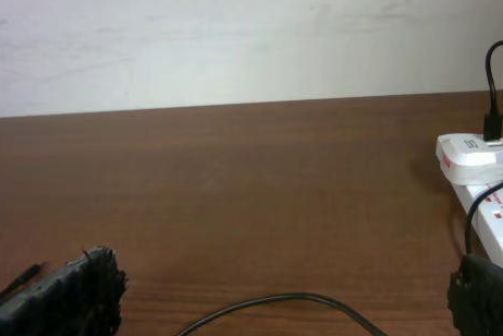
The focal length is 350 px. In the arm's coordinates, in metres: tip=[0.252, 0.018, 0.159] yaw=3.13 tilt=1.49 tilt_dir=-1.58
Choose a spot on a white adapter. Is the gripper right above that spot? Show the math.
White adapter: at (476, 156)
Where the gripper would land: below the picture
Gap right in the picture ≈ 0.183 m
Gap up in the picture ≈ 0.251 m
Picture right, in the arm's axes = (cos(yaw), sin(yaw)) = (cos(3.13), sin(3.13)) = (-1.000, 0.012)
Picture up, in the arm's axes = (-sin(yaw), cos(yaw)) = (-0.012, -1.000)
Move = gap right * picture right + gap up * picture up = 0.183 * (-1.000, 0.012) + 0.251 * (-0.012, -1.000) = (-0.186, -0.249) m
Target = tip + move = (0.252, 0.018) + (-0.186, -0.249) = (0.066, -0.231) m
Distance to move = sqrt((-0.186)^2 + (-0.249)^2) = 0.311 m
Lined up (within 0.02 m)? 0.311 >= 0.02, so no
